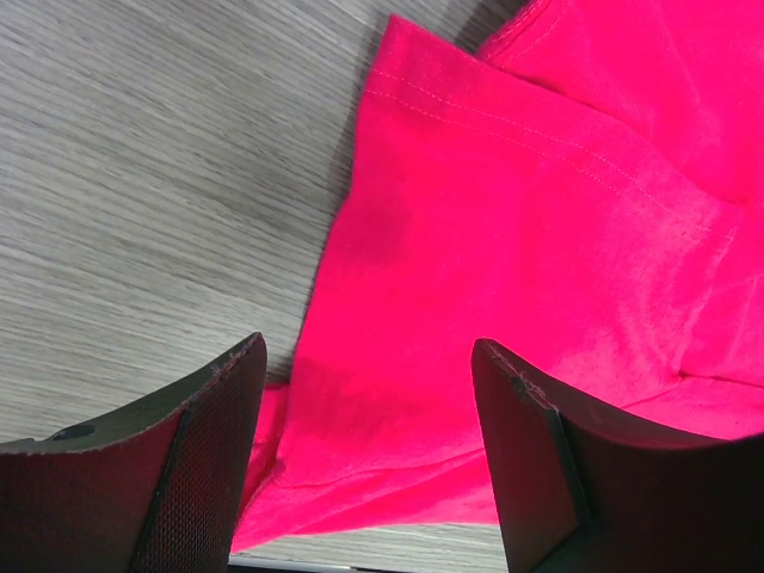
forward reach from the gripper tips to the red cloth at (555, 202) ... 62 millimeters
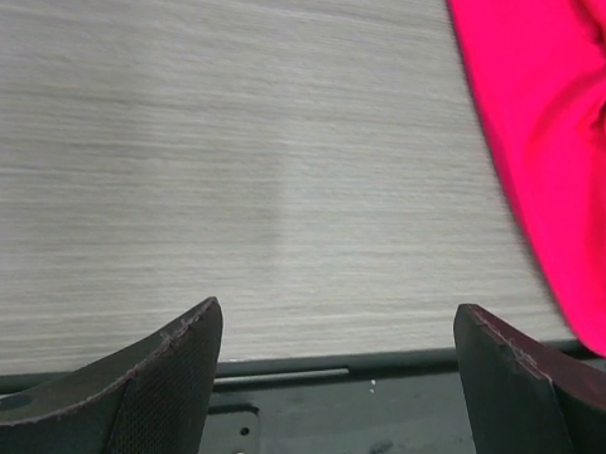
forward reach from the gripper tips to the red cloth at (581, 34) ... 263 millimeters
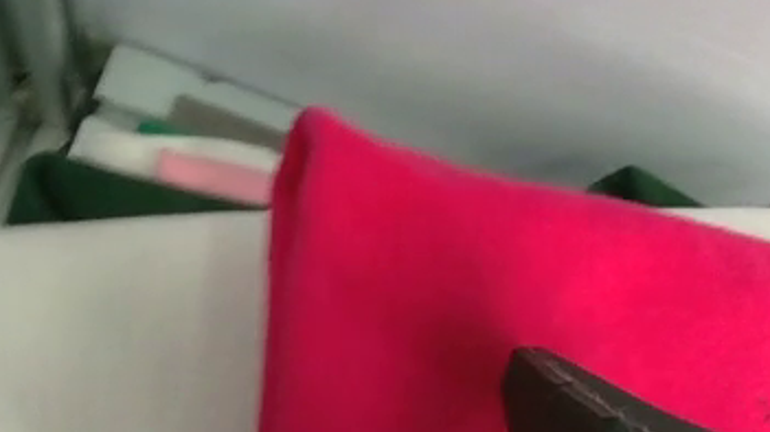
forward reach from the gripper tips to the red cloth at (420, 268) ... 17 millimeters
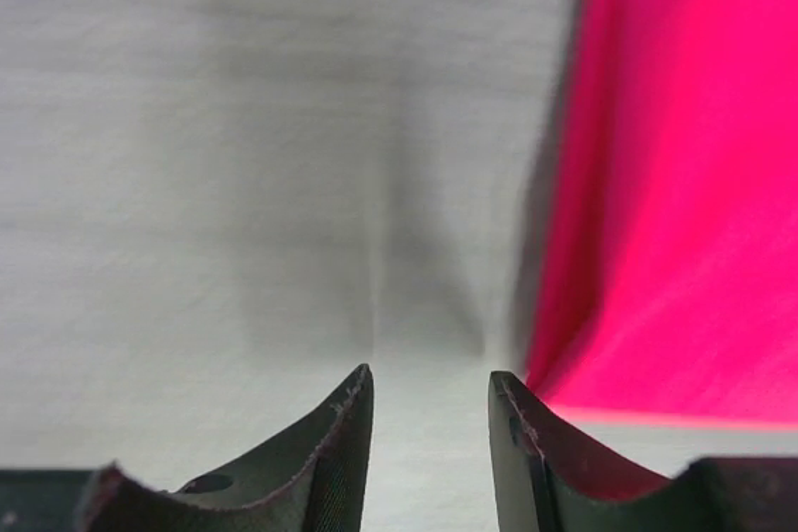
forward reach from the gripper tips to the red cloth at (720, 286) ... 20 millimeters
